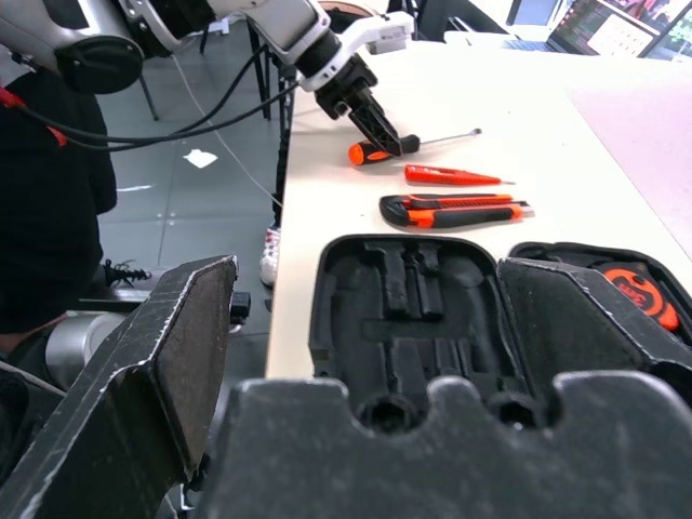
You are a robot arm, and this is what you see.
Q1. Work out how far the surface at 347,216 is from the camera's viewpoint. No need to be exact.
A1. around 40cm

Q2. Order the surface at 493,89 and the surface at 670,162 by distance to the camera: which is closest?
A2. the surface at 670,162

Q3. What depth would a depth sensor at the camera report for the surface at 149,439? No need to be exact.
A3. around 6cm

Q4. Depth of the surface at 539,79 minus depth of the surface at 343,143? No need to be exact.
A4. around 15cm

